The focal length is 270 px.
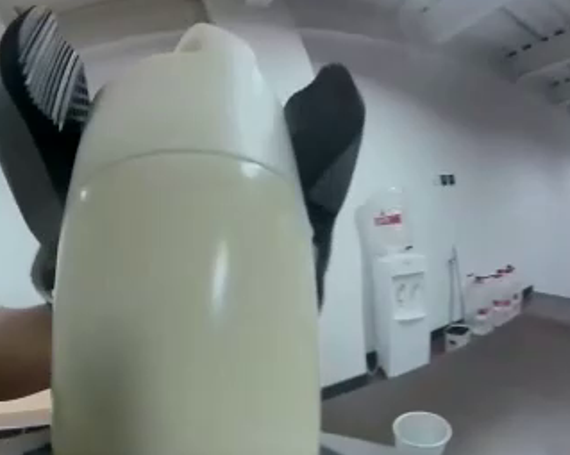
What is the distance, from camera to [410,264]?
1740 mm

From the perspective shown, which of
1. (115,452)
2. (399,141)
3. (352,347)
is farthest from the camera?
(399,141)

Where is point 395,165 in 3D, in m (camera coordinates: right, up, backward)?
(0.840, 0.482, -2.163)

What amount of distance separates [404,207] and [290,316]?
190.5 cm

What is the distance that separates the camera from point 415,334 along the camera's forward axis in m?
1.731

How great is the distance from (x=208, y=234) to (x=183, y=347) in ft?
0.083

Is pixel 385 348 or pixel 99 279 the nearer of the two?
pixel 99 279

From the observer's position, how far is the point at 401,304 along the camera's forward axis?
1728 mm

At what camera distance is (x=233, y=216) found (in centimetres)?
6.1

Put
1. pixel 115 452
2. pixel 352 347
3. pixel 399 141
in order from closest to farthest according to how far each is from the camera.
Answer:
pixel 115 452, pixel 352 347, pixel 399 141

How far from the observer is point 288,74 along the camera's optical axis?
63.98 inches

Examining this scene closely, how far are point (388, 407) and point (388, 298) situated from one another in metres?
1.357

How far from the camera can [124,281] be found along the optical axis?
5.0 centimetres

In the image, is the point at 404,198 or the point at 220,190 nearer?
the point at 220,190

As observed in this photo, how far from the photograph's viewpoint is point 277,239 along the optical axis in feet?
0.217

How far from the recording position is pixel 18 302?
109.9 centimetres

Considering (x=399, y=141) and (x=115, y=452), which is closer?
(x=115, y=452)

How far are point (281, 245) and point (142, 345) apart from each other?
40 millimetres

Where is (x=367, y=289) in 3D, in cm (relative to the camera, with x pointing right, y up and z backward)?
(58.5, -41.4, -192.6)

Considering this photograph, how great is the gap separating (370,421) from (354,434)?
0.048m

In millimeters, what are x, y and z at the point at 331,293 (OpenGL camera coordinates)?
(279, -373, -1596)

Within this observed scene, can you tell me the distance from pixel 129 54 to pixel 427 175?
2336 millimetres

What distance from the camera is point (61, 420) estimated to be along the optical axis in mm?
38
